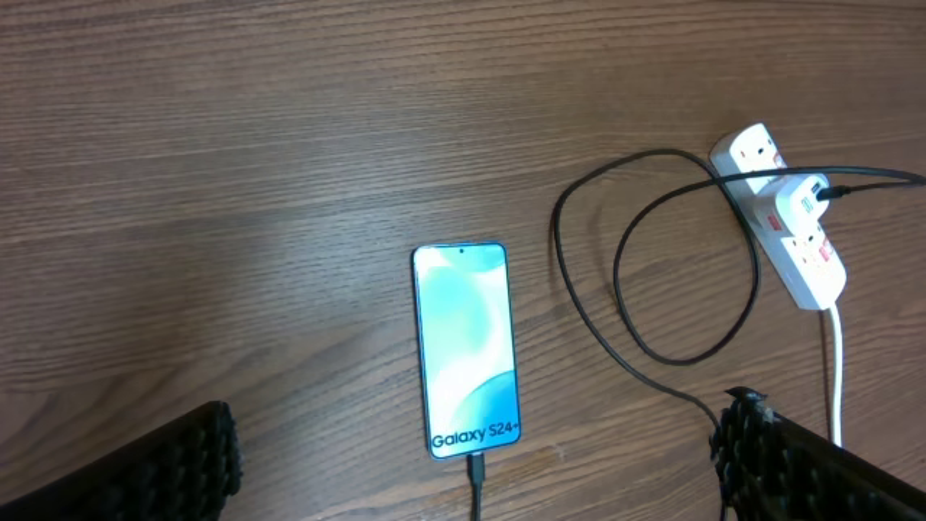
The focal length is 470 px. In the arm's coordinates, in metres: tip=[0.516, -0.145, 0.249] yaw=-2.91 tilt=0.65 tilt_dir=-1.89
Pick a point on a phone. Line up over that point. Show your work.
Phone: pixel (478, 421)
Where the gripper would land: (326, 336)
Gap right in the picture: about 0.112 m
Gap up in the picture: about -0.065 m
Picture right, in the arm's axes = (cos(yaw), sin(yaw)) = (cos(-2.91), sin(-2.91)) = (-0.973, -0.230)
Picture up, in the arm's axes = (-sin(yaw), cos(yaw)) = (0.230, -0.973)
Move = gap right * picture right + gap up * picture up = 0.112 * (-0.973, -0.230) + (-0.065) * (0.230, -0.973) = (-0.124, 0.037) m
Goal = tip + move = (0.516, -0.145) + (-0.124, 0.037) = (0.392, -0.108) m
Length of the move = sqrt((-0.124)^2 + 0.037^2) = 0.129 m
Lined up before moving (within 0.02 m)? 0.129 >= 0.02, so no
